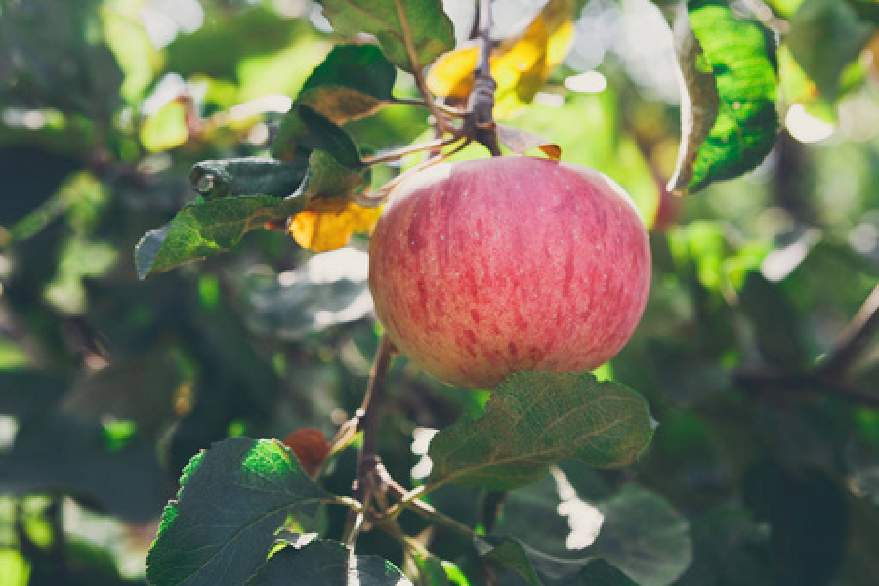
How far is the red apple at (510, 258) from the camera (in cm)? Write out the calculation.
Edge pixels: (368, 272), (651, 272)
Real span: about 6.8 cm
Apparent span = 651 - 368 = 283 px
Focal length: about 1440 px
Depth = focal length * real span / apparent span = 1440 * 6.8 / 283 = 34.6 cm
